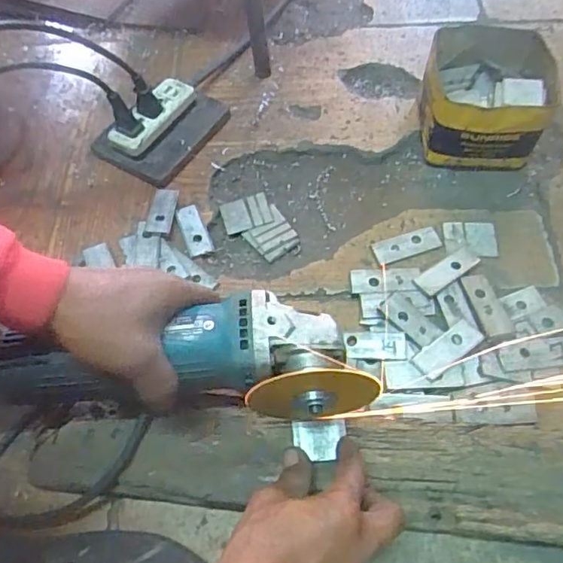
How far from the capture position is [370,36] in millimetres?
698

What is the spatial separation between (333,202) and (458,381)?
0.765 feet

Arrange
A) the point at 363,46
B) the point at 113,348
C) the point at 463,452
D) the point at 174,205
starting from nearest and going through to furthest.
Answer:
the point at 113,348, the point at 463,452, the point at 174,205, the point at 363,46

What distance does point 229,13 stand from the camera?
2.415 ft

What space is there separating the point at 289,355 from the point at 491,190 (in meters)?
0.33

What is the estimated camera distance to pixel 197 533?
1.384 ft

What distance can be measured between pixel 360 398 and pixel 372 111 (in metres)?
0.37

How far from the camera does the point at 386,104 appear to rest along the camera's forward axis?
637mm

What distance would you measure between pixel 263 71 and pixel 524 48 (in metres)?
0.30

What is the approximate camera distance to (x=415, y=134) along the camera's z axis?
0.61 metres

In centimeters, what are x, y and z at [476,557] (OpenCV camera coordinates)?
(14.3, 20.2, 40.4)

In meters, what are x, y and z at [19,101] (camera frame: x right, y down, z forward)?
(-0.314, -0.215, 0.656)

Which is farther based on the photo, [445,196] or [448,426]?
[445,196]

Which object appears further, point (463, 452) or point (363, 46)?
point (363, 46)

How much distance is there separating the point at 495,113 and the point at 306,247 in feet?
0.73

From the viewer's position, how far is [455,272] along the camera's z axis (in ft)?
1.68

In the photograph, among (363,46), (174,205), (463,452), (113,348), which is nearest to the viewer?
(113,348)

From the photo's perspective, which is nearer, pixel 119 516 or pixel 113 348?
pixel 113 348

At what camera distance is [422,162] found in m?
0.60

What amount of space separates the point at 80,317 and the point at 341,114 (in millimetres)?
413

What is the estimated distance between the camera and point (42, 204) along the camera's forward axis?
587mm

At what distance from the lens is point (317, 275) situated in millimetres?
528

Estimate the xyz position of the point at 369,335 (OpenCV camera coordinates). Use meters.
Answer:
(0.078, 0.047, 0.483)
